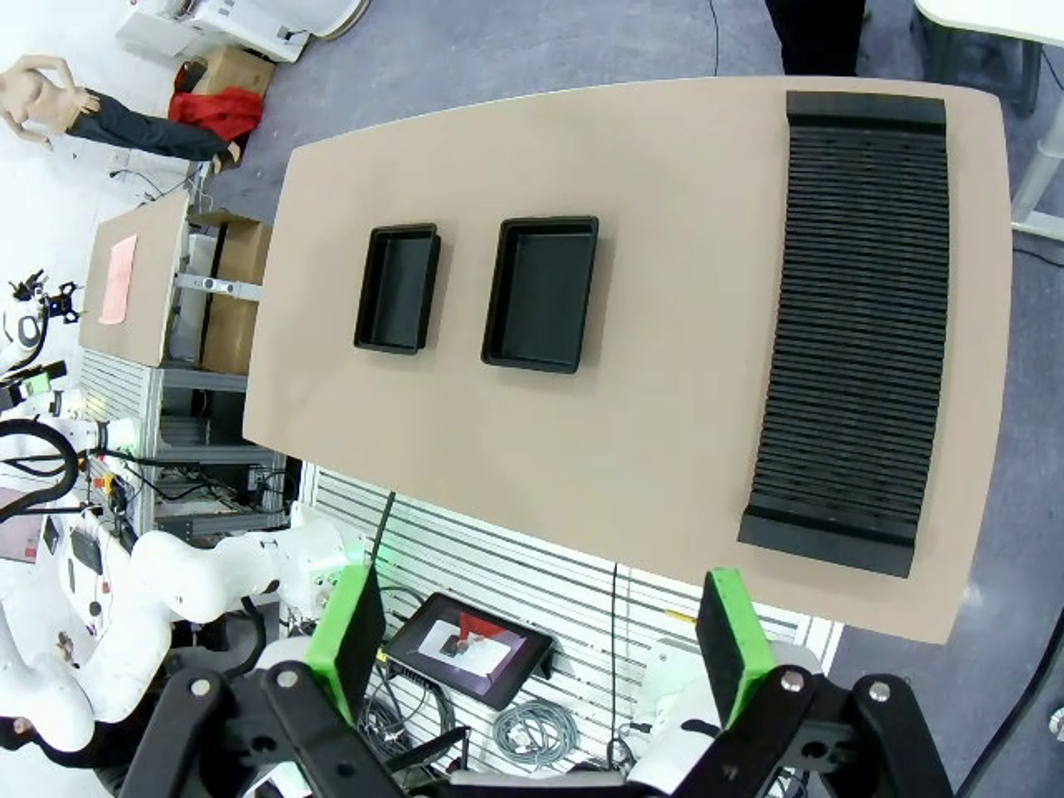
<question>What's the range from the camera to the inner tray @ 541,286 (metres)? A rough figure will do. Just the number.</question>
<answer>0.75</answer>
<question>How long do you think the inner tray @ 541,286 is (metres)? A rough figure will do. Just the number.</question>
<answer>0.19</answer>
